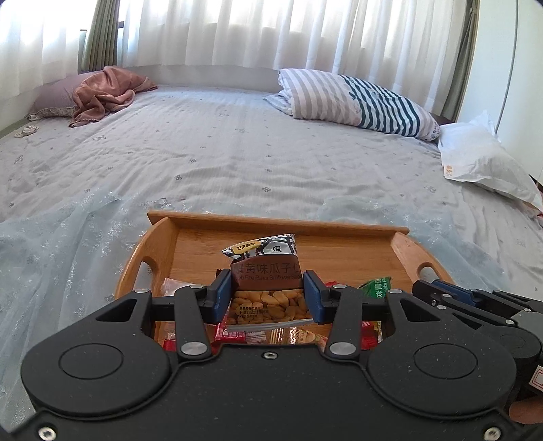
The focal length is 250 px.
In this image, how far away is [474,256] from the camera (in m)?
0.32

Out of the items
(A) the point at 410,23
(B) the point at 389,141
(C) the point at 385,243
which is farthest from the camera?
(A) the point at 410,23

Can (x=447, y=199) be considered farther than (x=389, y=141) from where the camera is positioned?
No

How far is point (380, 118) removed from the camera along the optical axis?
1048mm

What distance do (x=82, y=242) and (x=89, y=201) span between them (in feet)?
0.26

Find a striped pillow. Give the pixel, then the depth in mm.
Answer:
[356,101], 1015 mm

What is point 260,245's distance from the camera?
164 mm

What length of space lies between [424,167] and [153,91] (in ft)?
4.25

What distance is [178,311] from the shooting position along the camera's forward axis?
8.0 cm

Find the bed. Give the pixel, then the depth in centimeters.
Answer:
(237, 152), 55.1 centimeters

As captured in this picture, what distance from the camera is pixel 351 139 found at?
0.83m

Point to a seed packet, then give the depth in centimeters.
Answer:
(265, 271), 14.9 centimeters

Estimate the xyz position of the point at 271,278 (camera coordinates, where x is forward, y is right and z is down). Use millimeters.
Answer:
(147, 0, 38)

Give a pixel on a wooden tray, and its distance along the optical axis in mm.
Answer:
(278,224), 322 mm

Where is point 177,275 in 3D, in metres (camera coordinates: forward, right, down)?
(0.246, -0.097, 0.064)

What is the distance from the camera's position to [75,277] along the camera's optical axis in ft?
0.66

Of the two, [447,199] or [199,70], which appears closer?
[447,199]

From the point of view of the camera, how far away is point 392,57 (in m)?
1.26

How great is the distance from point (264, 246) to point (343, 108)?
0.99 m

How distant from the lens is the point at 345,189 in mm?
461

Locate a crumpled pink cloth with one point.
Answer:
(105, 91)

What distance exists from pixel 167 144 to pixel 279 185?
0.29 m
